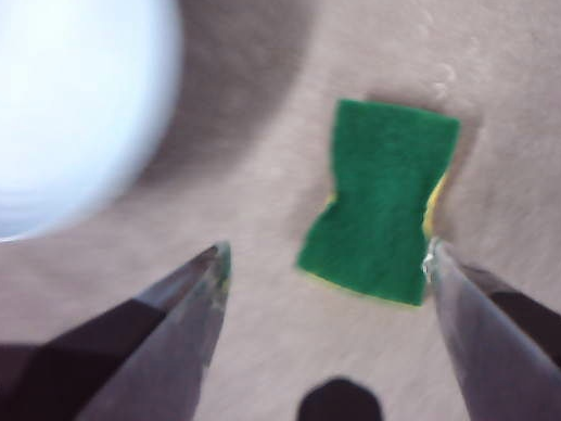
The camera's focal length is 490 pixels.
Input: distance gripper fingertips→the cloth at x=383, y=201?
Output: 116 millimetres
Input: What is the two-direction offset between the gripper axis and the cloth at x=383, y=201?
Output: right: 26 millimetres and down: 37 millimetres
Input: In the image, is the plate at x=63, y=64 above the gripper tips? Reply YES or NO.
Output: YES
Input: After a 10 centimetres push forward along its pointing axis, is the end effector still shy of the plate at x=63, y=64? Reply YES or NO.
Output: YES
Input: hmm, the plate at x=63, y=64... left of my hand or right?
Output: left
